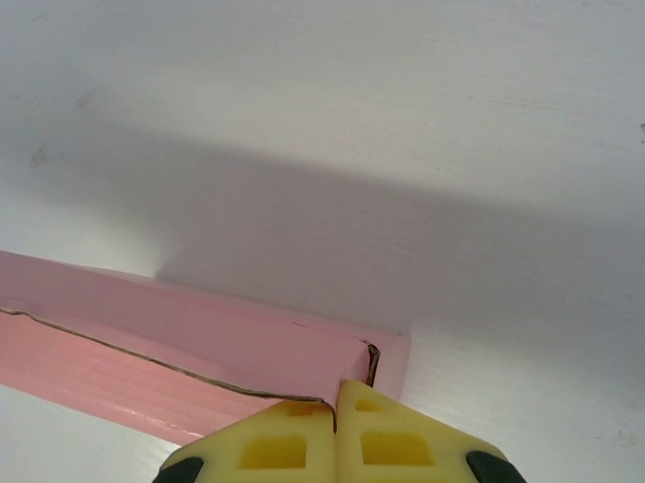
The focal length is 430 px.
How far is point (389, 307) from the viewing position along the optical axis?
0.684ft

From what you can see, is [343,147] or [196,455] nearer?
[196,455]

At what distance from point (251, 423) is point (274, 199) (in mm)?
174

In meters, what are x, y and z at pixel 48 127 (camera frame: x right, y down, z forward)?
(-0.196, -0.082, 0.305)

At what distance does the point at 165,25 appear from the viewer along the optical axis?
0.29 m

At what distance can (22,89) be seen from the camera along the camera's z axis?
32.2cm

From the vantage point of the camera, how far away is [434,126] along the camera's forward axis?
0.22 metres

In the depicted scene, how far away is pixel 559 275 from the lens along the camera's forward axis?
0.19m

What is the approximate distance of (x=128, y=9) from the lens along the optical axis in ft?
1.00

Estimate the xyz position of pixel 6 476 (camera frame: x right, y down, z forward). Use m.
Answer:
(-0.189, 0.141, 0.254)

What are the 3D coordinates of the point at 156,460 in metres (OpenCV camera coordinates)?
(-0.089, 0.118, 0.228)

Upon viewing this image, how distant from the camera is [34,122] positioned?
0.31m

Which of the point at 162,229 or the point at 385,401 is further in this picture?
the point at 162,229

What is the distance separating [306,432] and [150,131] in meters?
0.25

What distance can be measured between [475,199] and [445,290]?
0.05m

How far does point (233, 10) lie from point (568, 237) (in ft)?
0.79

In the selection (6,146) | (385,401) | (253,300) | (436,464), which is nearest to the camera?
(436,464)

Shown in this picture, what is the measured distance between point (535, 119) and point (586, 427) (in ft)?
0.46

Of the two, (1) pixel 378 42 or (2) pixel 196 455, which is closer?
(2) pixel 196 455

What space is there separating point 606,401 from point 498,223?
0.09 metres

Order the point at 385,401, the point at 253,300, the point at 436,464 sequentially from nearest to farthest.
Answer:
the point at 436,464
the point at 385,401
the point at 253,300

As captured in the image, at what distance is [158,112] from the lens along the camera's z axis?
10.91 inches

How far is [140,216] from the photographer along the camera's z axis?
264mm
